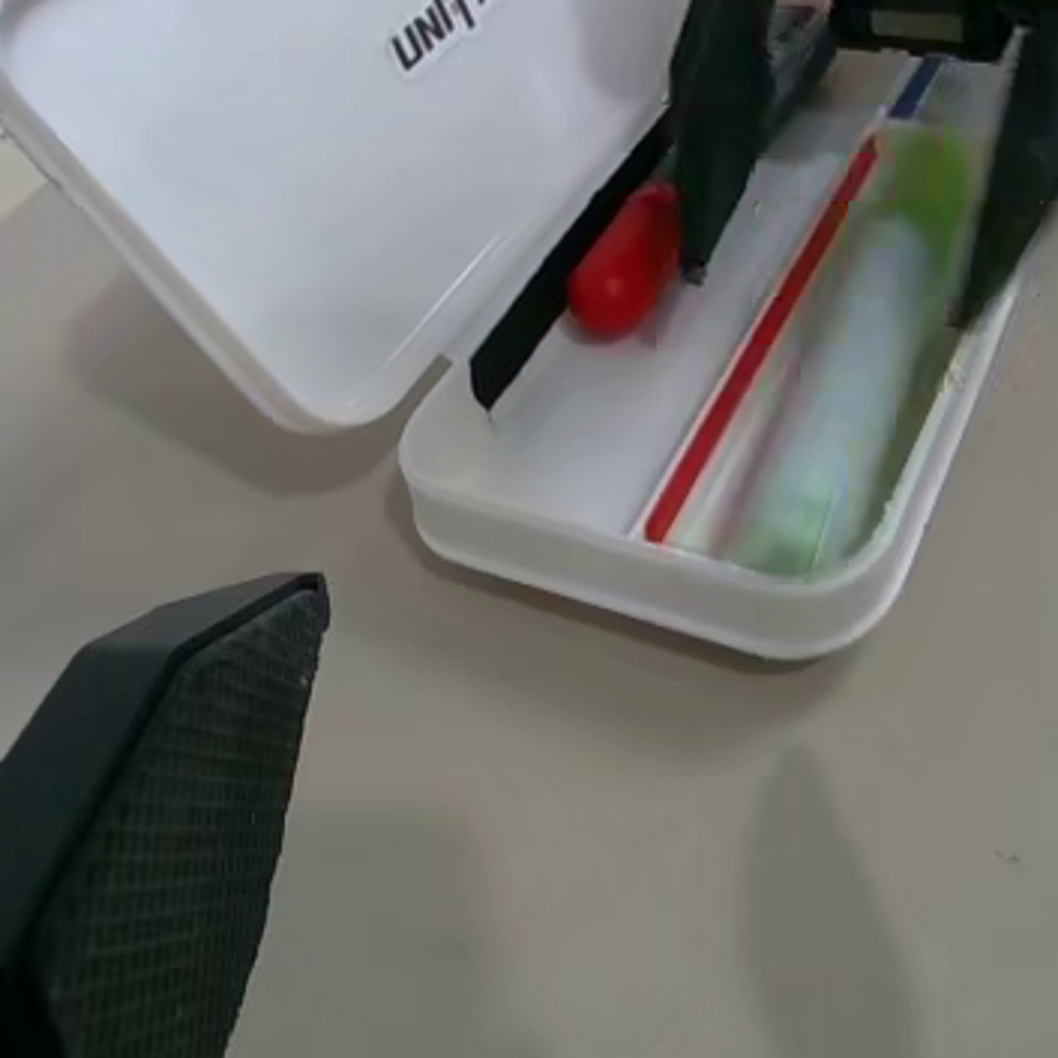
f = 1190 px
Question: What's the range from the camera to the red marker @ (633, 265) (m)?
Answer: Looks like 0.234 m.

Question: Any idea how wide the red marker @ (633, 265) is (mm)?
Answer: I'd put it at 17 mm.

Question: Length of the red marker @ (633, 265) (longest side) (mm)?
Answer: Best guess, 32 mm.

